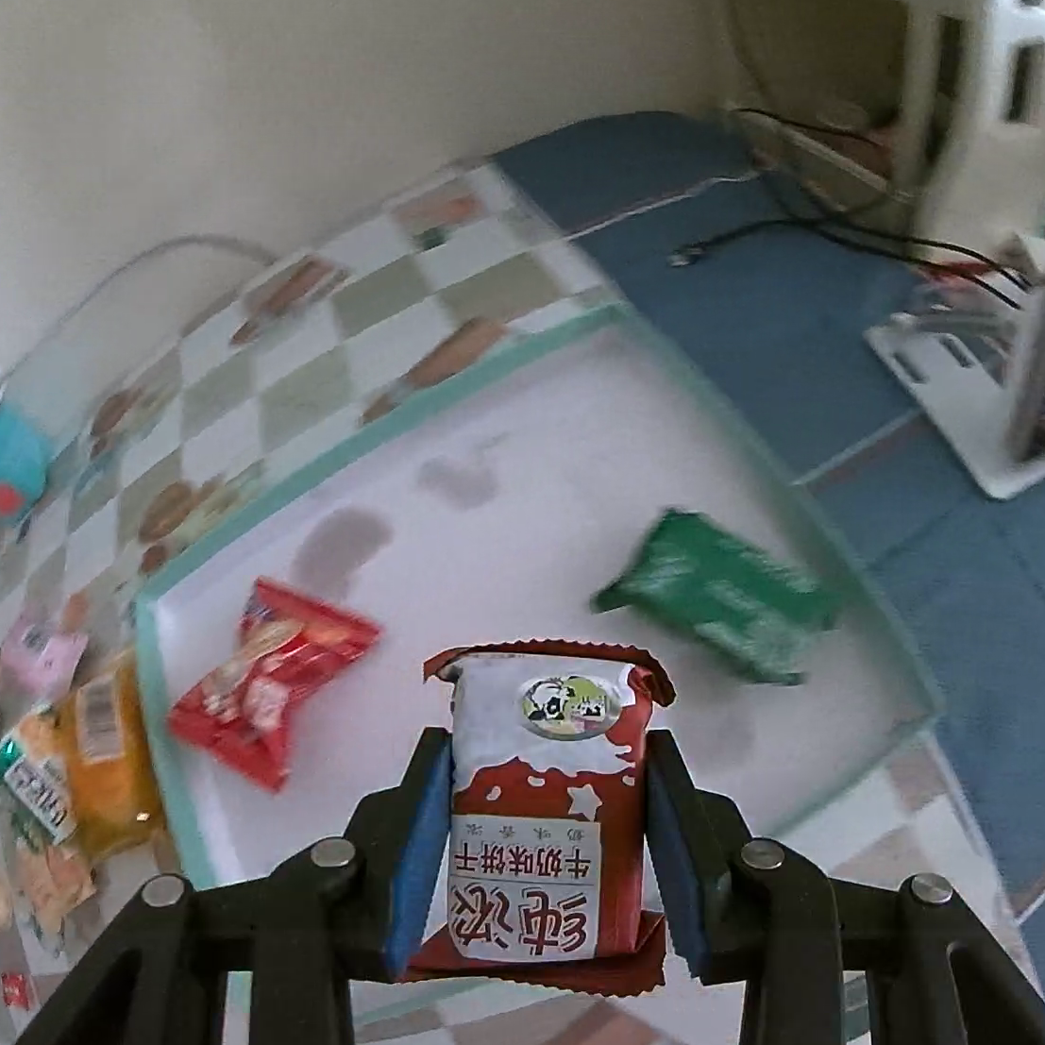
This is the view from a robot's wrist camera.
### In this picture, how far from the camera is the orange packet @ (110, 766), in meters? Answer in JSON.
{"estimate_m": 0.213}

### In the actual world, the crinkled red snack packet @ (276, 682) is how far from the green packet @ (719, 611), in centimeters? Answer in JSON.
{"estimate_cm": 16.8}

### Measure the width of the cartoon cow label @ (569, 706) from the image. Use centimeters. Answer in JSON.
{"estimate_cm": 1.2}

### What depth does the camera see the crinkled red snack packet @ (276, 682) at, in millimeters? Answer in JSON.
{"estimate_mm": 209}

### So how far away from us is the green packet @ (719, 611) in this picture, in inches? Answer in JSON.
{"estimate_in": 7.6}

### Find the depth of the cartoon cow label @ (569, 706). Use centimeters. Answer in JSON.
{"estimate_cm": 10.9}

